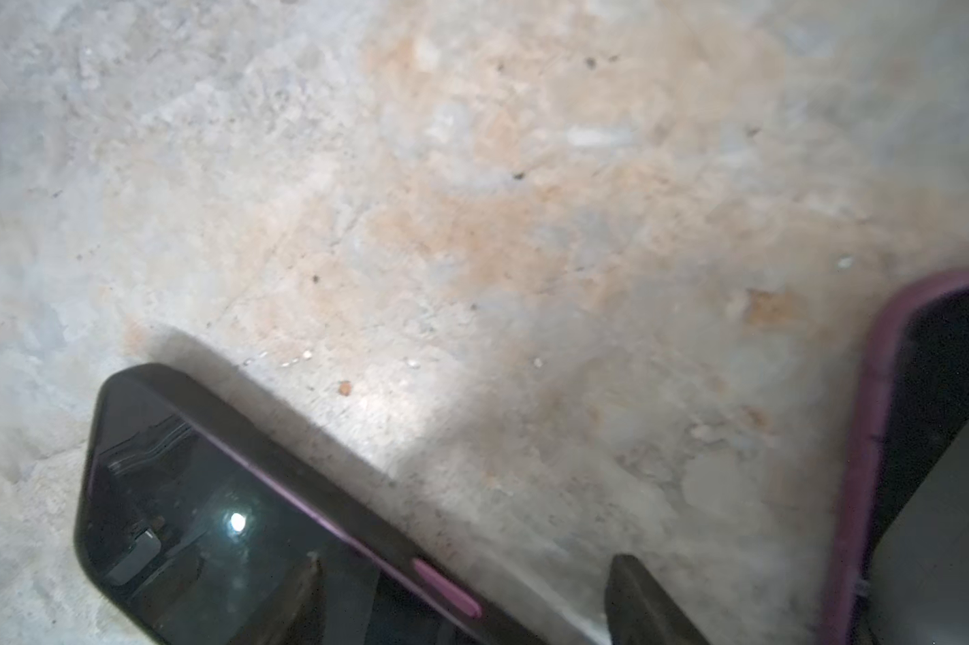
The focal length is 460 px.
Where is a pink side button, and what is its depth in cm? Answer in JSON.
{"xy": [445, 582], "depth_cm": 10.3}
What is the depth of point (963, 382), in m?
0.06
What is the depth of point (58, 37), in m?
0.12
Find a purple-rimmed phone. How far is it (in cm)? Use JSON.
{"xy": [959, 484], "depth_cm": 6.6}
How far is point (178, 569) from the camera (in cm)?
12.6
